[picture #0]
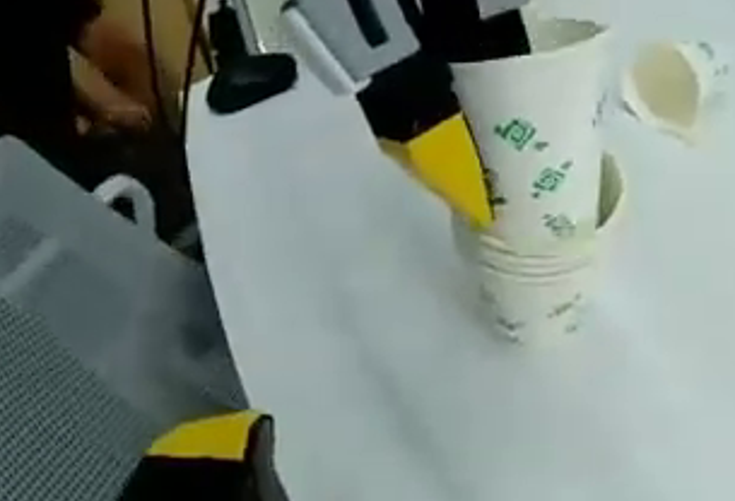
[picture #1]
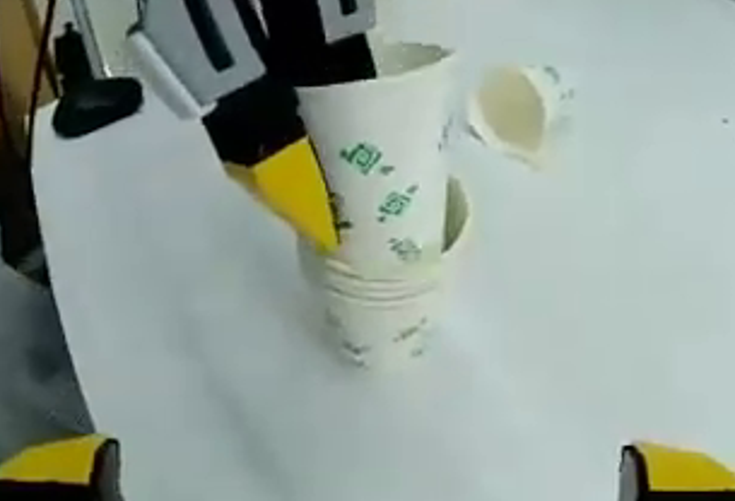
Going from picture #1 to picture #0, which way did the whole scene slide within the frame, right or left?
Right
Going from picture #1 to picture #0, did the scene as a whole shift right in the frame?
Yes
